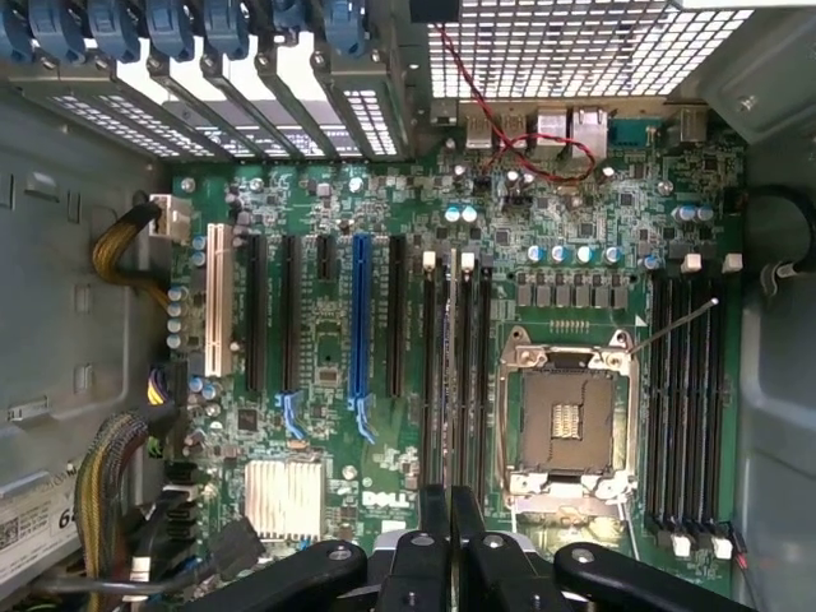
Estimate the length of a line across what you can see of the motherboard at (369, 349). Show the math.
True size ≈ 31.8 cm
Endpoints: (168, 345), (738, 357)
Apparent size = √((738 − 168)² + (357 − 345)²) = 570 px
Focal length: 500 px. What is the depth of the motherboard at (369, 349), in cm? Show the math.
Depth = focal length × true size ÷ apparent size = 500 × 31.8 ÷ 570 = 27.9 cm
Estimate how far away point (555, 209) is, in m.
0.279
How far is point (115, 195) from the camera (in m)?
0.259
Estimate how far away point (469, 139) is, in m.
0.266
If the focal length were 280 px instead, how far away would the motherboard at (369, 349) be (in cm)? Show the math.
Depth = focal length × true size ÷ apparent size = 280 × 31.8 ÷ 570 = 15.6 cm
